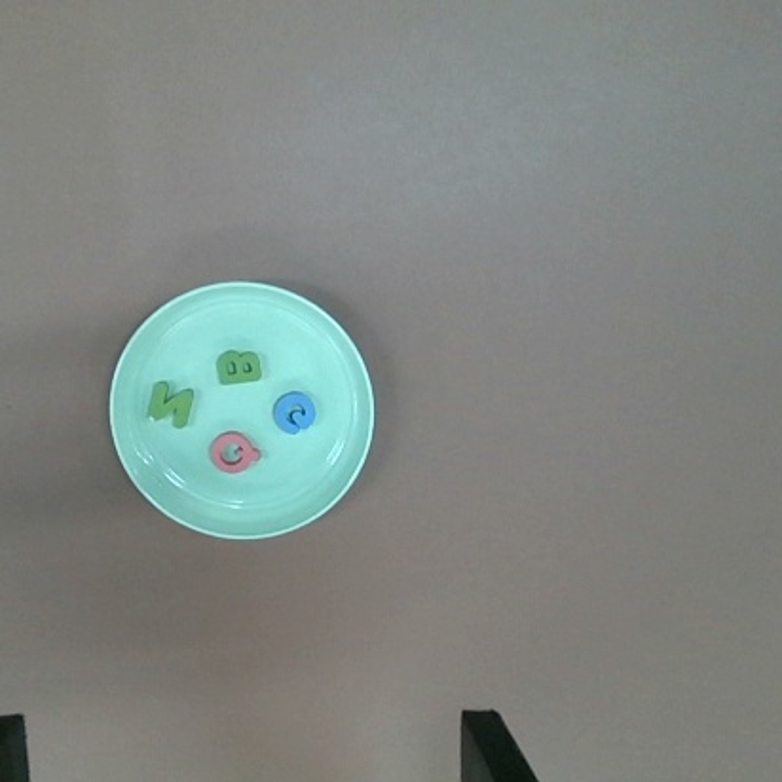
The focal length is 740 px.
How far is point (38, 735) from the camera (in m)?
0.668
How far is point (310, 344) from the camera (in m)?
0.557
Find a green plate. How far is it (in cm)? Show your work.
Pixel: (240, 384)
Opposite edges: (111, 410), (372, 410)
Apparent size = 372 - 111 = 261 px
Real size ≈ 19.7 cm
Distance from the camera = focal length × real size / apparent size = 740 × 19.7 / 261 = 55.9 cm
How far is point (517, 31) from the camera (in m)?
0.495
